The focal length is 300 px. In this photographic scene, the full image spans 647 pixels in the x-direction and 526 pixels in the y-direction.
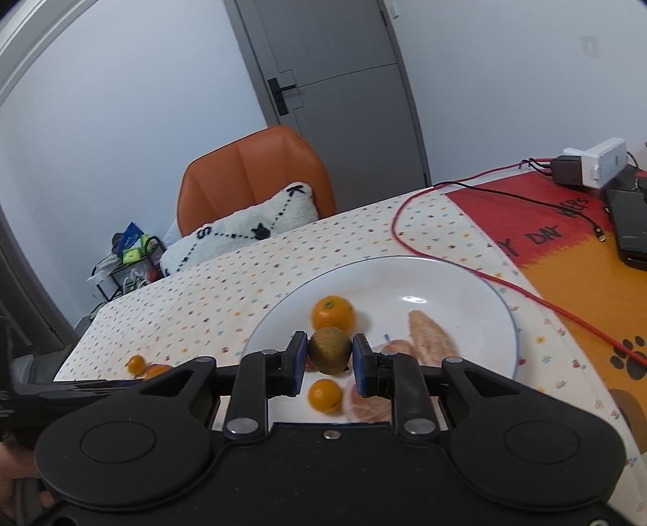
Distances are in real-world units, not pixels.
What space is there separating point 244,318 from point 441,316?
218 millimetres

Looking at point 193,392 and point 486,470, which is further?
point 193,392

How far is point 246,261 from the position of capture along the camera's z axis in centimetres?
46.2

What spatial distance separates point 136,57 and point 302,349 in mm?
2118

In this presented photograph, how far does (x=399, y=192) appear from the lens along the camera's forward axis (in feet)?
6.217

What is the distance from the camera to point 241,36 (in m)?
1.289

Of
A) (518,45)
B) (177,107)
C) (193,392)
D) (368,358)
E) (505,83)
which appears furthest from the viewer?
(177,107)

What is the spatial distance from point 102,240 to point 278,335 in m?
2.311

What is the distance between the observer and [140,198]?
1708mm

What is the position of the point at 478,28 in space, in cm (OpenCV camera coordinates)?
(49.8, -80.9, 68.7)

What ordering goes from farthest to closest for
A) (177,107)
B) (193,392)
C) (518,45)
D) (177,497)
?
(177,107) → (518,45) → (193,392) → (177,497)

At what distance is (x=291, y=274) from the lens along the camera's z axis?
38.8cm

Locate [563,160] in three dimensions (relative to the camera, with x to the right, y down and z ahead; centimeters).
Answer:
(35.7, -16.5, 34.3)

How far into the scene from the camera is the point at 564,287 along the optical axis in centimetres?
22.3

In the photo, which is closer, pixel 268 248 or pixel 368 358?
pixel 368 358

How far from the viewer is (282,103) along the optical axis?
1.540 meters

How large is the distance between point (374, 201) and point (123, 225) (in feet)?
5.860

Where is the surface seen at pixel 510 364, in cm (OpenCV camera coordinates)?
(10.7, 5.8, 15.1)

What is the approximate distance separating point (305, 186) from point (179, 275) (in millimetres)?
449

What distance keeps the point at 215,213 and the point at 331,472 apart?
918mm

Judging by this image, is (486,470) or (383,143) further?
(383,143)

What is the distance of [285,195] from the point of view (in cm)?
82.0

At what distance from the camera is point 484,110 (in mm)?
932
